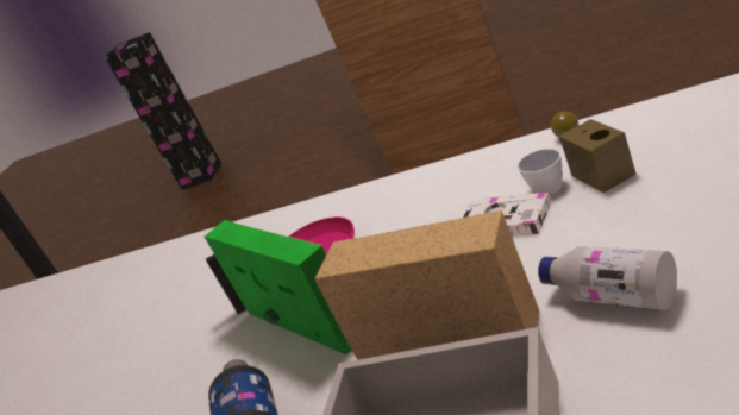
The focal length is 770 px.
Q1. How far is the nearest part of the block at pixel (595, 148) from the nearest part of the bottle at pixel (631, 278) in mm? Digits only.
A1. 163

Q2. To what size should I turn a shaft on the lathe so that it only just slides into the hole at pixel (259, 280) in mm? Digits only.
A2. 33

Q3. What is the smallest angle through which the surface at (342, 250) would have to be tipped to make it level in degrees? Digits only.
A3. 0

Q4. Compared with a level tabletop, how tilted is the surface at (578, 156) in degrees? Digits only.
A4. 90

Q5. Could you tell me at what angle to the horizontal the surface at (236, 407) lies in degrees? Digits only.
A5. 7

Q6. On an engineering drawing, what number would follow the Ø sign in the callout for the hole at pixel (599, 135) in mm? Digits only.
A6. 25

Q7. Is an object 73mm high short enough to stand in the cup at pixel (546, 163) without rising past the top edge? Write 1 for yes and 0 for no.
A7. 0

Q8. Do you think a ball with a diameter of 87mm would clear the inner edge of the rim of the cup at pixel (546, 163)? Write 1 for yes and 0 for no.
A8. 0

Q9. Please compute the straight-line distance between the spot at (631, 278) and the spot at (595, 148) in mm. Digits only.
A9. 242

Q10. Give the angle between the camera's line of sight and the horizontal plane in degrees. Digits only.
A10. 26

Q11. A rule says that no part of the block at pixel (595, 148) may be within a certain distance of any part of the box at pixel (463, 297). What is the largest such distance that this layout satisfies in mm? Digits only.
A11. 217

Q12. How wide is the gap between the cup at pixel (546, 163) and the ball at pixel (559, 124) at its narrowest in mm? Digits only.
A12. 85

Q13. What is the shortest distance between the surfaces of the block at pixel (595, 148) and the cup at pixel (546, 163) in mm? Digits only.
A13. 7

